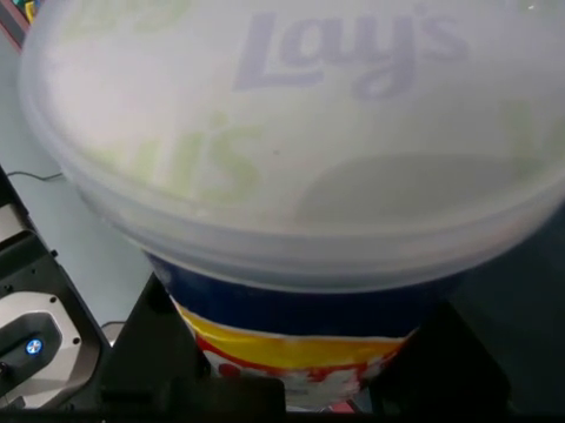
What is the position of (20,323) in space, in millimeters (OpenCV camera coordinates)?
(-293, 126, 406)

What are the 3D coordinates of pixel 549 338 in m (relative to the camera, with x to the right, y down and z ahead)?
(0.149, 0.072, 0.231)

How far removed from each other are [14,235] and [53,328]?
134mm

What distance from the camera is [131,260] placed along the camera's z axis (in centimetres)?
125.2

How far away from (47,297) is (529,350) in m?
0.451

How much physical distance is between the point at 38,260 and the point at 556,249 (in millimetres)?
514

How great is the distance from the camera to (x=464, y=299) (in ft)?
0.785

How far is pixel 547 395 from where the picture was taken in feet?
0.705

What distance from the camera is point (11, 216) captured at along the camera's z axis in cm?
46.0

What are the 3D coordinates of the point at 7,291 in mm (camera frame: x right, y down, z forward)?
(-327, 96, 431)

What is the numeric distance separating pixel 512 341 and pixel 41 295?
452 millimetres

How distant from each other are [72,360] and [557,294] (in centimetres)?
43.0

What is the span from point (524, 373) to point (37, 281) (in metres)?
0.475

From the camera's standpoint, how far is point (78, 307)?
1.394 ft

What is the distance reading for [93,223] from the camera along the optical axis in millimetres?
1313

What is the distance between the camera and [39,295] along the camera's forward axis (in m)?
0.424

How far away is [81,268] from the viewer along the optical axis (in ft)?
4.073

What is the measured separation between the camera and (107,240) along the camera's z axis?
50.64 inches
